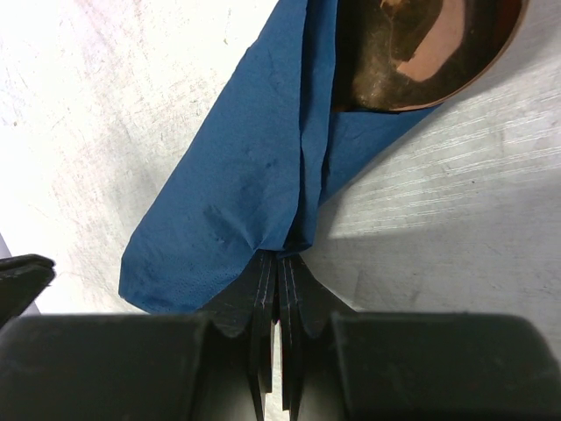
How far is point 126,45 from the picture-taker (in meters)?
0.175

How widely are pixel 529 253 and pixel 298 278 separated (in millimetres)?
63

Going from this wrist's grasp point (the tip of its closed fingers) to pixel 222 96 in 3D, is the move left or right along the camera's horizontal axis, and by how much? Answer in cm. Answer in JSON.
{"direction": "left", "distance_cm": 1.8}

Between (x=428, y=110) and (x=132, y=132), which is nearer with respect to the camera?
(x=428, y=110)

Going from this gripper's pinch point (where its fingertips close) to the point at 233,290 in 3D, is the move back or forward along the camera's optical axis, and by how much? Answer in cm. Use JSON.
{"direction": "back", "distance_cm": 5.5}

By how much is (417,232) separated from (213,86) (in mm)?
100

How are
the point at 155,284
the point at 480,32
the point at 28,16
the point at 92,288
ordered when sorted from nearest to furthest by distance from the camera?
the point at 480,32 → the point at 155,284 → the point at 28,16 → the point at 92,288

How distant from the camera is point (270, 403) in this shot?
0.680 feet

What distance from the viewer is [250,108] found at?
0.391 feet

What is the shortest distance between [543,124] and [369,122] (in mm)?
41

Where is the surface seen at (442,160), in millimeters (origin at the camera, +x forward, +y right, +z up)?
(98, 46, 14)

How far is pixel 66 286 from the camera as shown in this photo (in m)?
0.447

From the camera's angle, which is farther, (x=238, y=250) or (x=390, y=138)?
(x=238, y=250)

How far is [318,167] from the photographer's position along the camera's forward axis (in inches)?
4.47

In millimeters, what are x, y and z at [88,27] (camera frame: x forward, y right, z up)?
(193, -108, 103)

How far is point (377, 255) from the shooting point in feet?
0.403

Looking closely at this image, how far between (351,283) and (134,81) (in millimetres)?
151

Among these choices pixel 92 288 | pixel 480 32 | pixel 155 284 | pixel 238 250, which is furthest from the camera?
pixel 92 288

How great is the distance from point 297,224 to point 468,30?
7.8 centimetres

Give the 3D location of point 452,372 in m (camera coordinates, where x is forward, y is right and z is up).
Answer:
(0.030, 0.015, -0.014)

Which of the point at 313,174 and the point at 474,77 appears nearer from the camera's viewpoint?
the point at 474,77

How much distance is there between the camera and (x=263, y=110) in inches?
4.59

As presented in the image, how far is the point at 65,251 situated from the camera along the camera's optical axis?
39.0 centimetres

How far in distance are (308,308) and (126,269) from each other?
148mm

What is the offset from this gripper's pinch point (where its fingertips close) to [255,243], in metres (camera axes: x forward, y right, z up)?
(-0.007, -0.007, 0.005)

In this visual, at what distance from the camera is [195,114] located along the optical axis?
15.9cm

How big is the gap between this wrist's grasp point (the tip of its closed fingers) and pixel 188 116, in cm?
7.6
